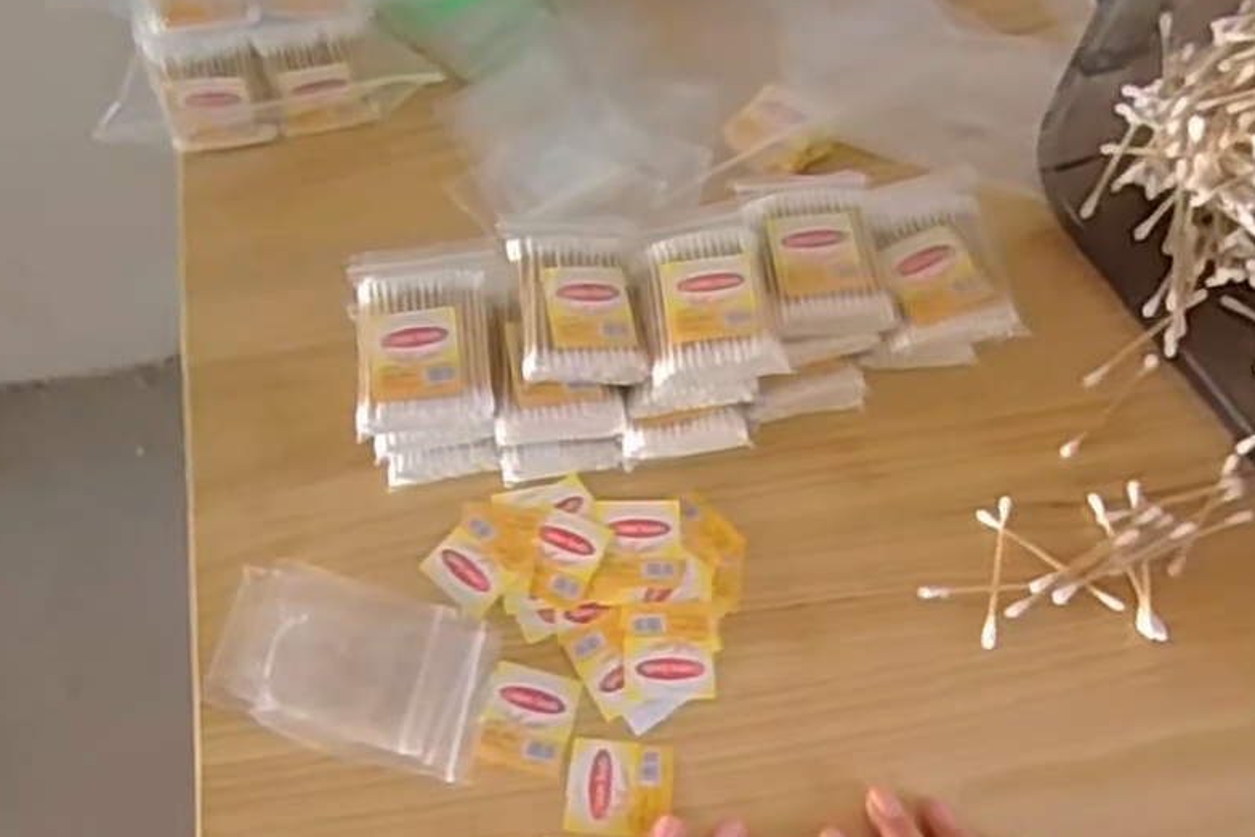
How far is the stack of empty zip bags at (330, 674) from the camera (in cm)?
51.4
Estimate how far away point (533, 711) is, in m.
0.508
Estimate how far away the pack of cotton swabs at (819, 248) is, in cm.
54.3
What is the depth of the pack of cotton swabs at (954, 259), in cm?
55.4
